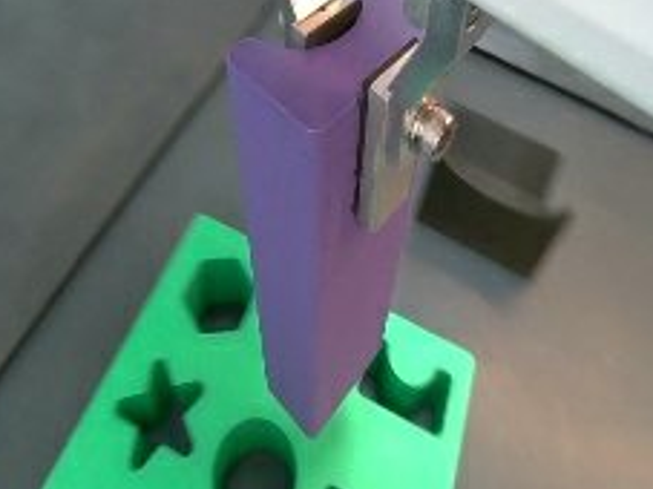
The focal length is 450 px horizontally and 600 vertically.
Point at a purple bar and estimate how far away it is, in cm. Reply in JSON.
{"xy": [323, 283], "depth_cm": 15.9}
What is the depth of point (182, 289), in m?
0.331
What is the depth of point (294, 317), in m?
0.180
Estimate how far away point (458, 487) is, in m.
0.335
